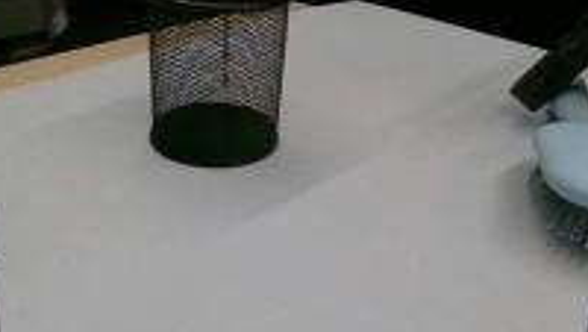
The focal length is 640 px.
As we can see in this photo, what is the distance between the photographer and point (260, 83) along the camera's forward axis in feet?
1.215

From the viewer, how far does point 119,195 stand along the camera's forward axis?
34.9 cm

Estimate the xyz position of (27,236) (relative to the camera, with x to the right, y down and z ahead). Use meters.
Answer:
(-0.133, 0.035, 0.309)

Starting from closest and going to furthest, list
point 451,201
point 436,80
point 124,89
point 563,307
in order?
point 563,307, point 451,201, point 124,89, point 436,80

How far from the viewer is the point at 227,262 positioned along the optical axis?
304 mm

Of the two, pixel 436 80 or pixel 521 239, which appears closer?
pixel 521 239

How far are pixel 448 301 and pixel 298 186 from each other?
0.117 meters

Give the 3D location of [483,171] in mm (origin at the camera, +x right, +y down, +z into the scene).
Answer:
(118, 5, 411)

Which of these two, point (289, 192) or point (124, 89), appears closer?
point (289, 192)

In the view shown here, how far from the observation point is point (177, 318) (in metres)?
0.266

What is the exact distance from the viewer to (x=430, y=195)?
37.8cm

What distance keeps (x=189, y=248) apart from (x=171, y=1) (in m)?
0.129

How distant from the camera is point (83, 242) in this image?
30.8 centimetres

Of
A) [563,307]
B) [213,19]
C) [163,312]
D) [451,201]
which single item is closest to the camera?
[163,312]

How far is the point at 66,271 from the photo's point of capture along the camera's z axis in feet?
0.942

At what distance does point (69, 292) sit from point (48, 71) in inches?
12.58

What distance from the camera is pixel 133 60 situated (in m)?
0.540

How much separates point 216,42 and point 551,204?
8.17 inches

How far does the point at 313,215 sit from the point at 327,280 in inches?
2.20

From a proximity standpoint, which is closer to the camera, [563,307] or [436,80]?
[563,307]

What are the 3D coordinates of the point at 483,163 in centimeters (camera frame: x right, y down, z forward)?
(12.1, -0.1, 42.2)

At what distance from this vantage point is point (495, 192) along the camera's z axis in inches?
15.31

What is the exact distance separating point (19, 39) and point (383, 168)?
1648mm
